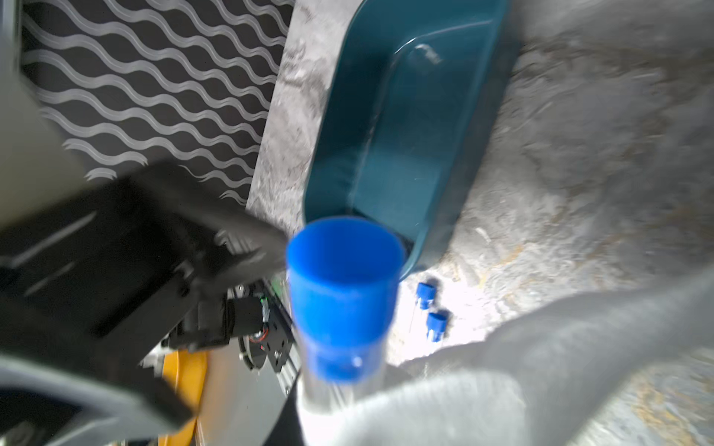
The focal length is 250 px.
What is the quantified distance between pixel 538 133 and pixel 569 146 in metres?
0.021

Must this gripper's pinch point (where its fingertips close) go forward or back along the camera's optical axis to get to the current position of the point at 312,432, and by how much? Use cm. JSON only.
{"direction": "back", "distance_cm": 3.1}

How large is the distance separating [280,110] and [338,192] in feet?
1.018

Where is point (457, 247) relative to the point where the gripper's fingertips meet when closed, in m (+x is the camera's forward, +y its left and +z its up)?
(0.122, -0.097, 0.027)

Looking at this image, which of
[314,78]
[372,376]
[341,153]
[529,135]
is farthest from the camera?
[314,78]

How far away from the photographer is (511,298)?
183 mm

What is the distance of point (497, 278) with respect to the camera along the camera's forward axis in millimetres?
192

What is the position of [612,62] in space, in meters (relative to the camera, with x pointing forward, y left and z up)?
(0.156, -0.167, 0.091)

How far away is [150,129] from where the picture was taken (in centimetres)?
51.0

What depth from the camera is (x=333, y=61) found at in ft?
1.293

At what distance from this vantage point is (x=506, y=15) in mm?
150

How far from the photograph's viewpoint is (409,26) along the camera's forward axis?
255mm

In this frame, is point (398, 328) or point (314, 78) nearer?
point (398, 328)

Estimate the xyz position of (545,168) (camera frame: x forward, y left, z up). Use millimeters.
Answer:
(176, -141, 33)

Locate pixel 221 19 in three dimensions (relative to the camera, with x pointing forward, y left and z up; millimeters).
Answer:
(516, 256, 383)

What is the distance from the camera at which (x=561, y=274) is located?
16.4cm

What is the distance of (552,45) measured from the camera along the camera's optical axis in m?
0.180

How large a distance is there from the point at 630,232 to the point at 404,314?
17.0cm

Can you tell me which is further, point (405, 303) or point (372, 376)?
point (405, 303)

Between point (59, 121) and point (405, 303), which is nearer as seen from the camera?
point (405, 303)

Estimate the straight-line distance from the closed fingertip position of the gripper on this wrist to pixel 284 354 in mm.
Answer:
354

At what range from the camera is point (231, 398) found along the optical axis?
0.550m

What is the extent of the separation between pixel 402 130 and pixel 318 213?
0.422 ft

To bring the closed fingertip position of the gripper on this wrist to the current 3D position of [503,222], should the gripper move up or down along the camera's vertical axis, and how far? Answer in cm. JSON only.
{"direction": "up", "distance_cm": 4.8}

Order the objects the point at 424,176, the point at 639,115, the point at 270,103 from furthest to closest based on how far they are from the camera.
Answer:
the point at 270,103 → the point at 424,176 → the point at 639,115

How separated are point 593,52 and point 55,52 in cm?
69.6

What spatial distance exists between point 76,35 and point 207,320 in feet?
1.607
